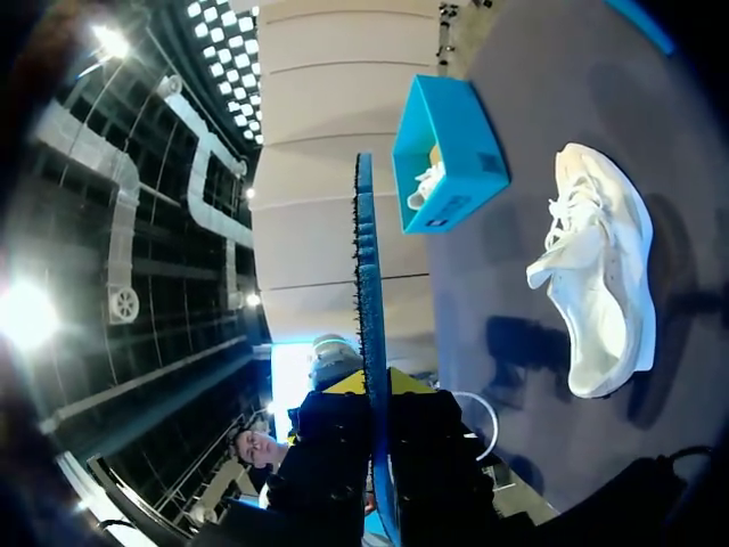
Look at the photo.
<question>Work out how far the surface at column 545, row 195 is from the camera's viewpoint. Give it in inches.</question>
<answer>12.0 in.</answer>
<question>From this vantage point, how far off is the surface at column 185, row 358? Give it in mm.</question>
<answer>3585 mm.</answer>
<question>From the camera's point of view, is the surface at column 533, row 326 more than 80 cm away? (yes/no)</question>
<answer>No.</answer>
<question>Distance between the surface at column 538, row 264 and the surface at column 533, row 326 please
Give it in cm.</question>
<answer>26.8 cm.</answer>
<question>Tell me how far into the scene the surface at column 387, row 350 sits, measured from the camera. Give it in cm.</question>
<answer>205.1 cm.</answer>
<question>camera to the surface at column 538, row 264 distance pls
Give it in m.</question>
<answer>0.167 m.</answer>
